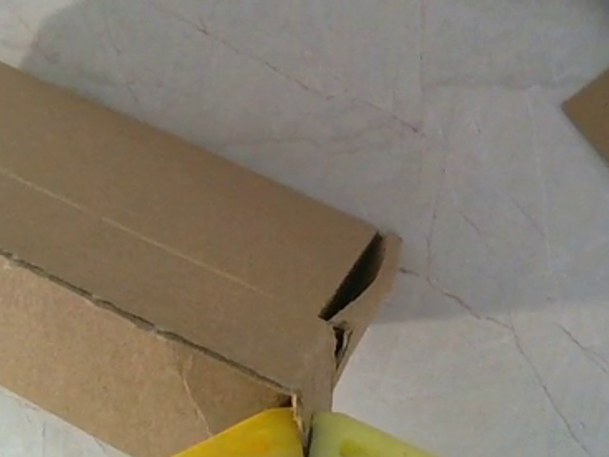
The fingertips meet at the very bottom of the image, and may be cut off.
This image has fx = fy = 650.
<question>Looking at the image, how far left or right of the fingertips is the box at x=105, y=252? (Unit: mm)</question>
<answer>Close to 34 millimetres to the left.</answer>
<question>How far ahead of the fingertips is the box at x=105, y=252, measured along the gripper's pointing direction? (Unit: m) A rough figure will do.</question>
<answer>The box at x=105, y=252 is 0.03 metres ahead.</answer>
